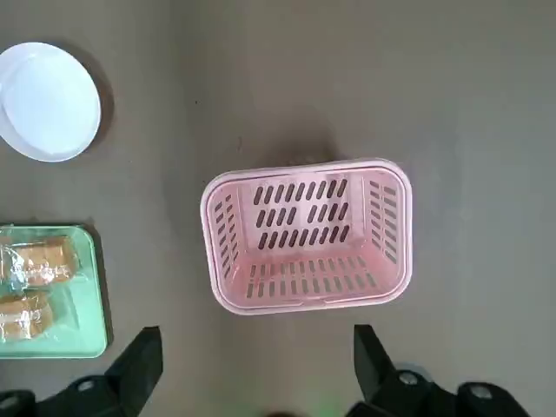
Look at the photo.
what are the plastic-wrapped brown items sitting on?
They're sitting on the green tray.
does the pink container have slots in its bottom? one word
Yes
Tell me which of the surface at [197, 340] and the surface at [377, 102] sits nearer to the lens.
surface at [377, 102]
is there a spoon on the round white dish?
No, there's no spoon on the white dish.
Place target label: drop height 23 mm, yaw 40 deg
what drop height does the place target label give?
23 mm
